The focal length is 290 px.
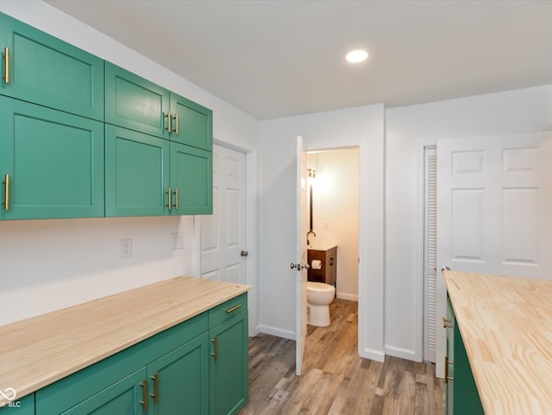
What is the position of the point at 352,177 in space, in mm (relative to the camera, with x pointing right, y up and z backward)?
(1159, 453, -4253)

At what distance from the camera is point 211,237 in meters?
2.69

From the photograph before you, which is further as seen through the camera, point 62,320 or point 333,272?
point 333,272

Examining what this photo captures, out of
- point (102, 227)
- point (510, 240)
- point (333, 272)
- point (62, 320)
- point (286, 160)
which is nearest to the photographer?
point (62, 320)

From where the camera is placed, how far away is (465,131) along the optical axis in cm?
250

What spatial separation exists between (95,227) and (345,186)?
3.37 metres

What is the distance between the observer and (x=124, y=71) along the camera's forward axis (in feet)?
5.11

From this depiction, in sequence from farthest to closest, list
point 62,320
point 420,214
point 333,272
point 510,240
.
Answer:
point 333,272
point 420,214
point 510,240
point 62,320

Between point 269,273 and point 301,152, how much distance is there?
58.2 inches

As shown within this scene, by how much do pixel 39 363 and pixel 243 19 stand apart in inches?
69.4

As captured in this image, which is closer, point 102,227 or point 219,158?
point 102,227

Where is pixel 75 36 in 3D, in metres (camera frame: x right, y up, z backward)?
(-1.09, 0.93, -1.60)

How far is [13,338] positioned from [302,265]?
183cm

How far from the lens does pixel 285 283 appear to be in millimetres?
3139

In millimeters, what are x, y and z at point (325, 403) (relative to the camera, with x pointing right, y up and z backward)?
(362, -1424, -2060)

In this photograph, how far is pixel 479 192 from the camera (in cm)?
232

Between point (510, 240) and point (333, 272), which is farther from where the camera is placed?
point (333, 272)

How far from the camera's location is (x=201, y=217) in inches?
98.8

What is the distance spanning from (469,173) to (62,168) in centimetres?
278

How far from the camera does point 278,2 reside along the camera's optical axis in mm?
1404

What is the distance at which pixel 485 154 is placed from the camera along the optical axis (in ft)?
7.52

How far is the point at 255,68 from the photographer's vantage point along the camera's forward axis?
207cm

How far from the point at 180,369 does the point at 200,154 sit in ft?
4.35
